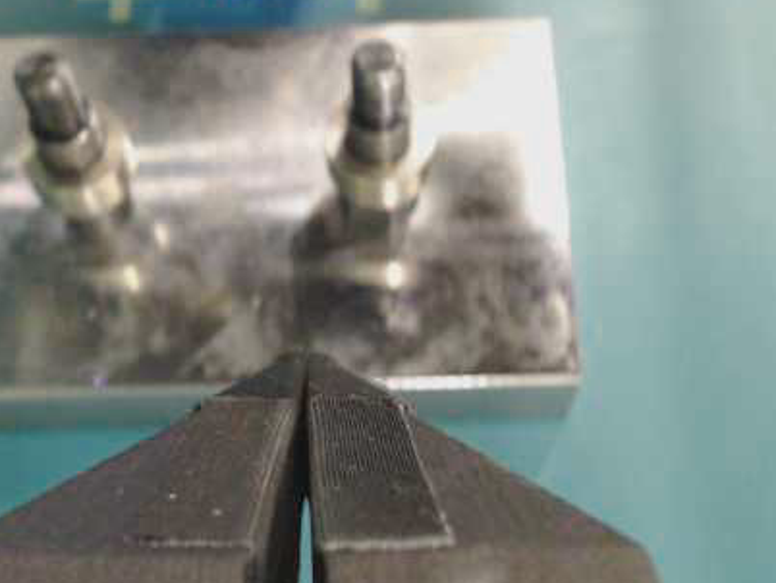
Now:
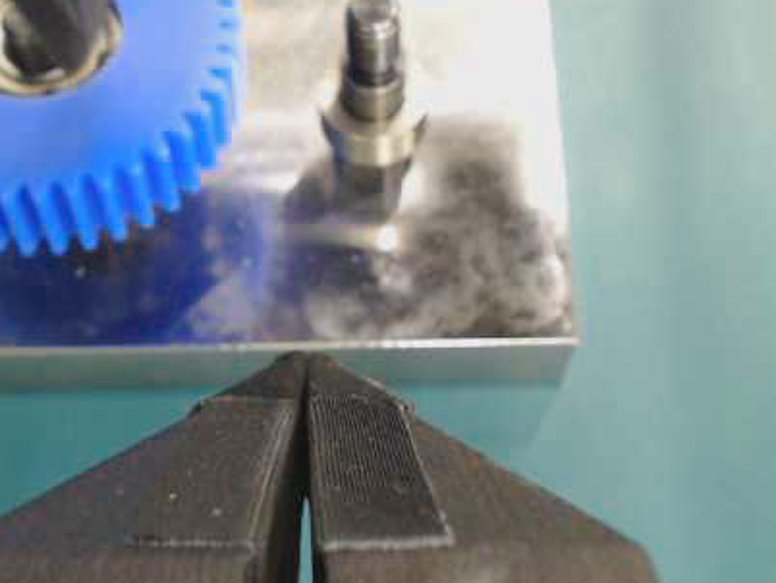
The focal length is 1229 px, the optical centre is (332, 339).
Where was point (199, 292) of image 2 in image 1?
[210, 332]
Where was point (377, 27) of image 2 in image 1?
[382, 77]
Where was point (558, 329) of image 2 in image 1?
[563, 366]
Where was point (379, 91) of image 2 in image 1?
[384, 137]
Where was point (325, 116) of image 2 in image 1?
[331, 160]
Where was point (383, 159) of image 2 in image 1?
[388, 202]
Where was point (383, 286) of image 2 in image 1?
[390, 325]
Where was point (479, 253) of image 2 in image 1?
[484, 292]
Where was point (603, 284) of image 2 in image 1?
[607, 317]
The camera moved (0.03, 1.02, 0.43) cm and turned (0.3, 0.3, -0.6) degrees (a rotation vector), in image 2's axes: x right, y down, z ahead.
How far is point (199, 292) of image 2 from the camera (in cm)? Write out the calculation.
In image 1: (210, 332)
Lens distortion: small
Without the rotation = (210, 332) rotated by (-0.3, -0.3, 0.6) degrees = (204, 337)
Shift in y = 337 - 292 = 45 px
Pixels from centre = 337 - 339 = -2 px
Depth = (focal length * move down - pixels from centre * move ahead) / shift = (1229 * 1.02 - (-2) * 0.43) / 45 = (1253.58 - (-0.86)) / 45 = 1254.44 / 45 = 27.9 cm
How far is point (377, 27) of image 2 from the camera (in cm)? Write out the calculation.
In image 1: (382, 77)
Lens distortion: small
Without the rotation = (382, 77) rotated by (-0.3, -0.3, 0.6) degrees = (378, 84)
Shift in y = 84 - 27 = 57 px
Pixels from centre = 84 - 339 = -255 px
Depth = (focal length * move down - pixels from centre * move ahead) / shift = (1229 * 1.02 - (-255) * 0.43) / 57 = (1253.58 - (-109.65)) / 57 = 1363.23 / 57 = 23.9 cm
